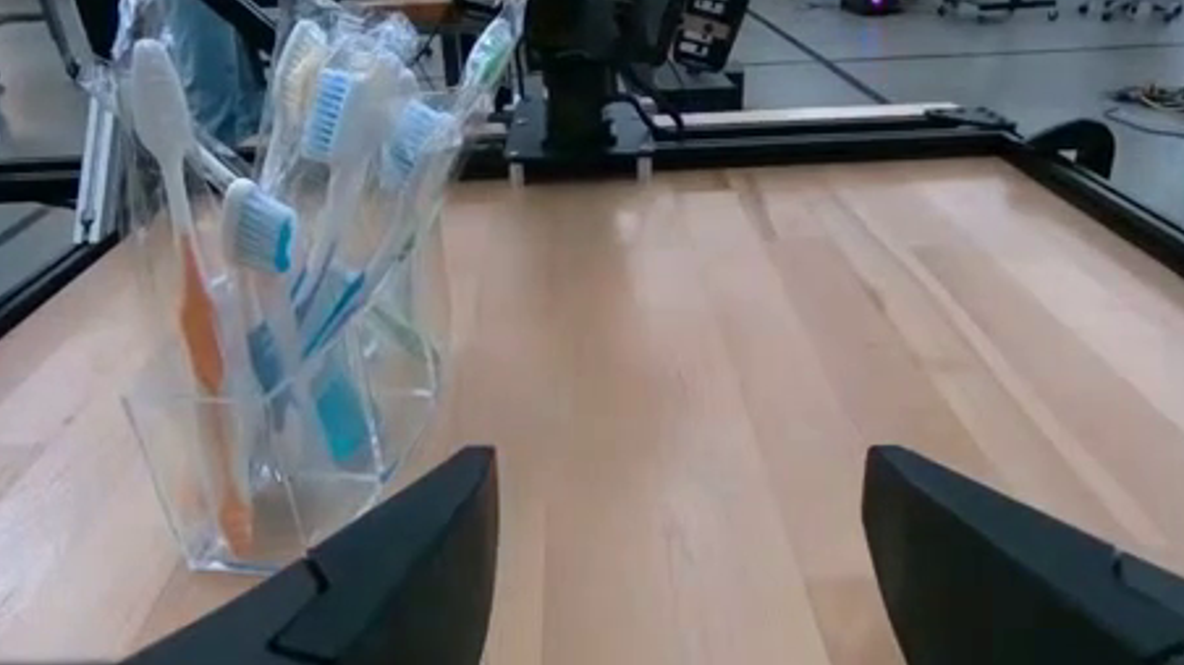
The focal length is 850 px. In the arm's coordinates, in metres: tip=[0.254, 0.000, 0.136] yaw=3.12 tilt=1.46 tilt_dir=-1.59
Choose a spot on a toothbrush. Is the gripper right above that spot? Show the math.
Toothbrush: pixel (153, 87)
Where the gripper would land: below the image
Error right in the image ≈ -0.133 m
Error up in the image ≈ 0.144 m
Image right, in the arm's axes = (cos(yaw), sin(yaw)) = (cos(3.12), sin(3.12)) = (-1.000, 0.022)
Image up, in the arm's axes = (-sin(yaw), cos(yaw)) = (-0.022, -1.000)
Move = error right · image right + error up · image up = -0.133 · (-1.000, 0.022) + 0.144 · (-0.022, -1.000) = (0.130, -0.147) m
New position = tip + move = (0.254, 0.000) + (0.130, -0.147) = (0.384, -0.147) m
Length of the move = √(0.130² + (-0.147)²) = 0.196 m
Lined up (within 0.02 m)? 0.196 ≥ 0.02, so no
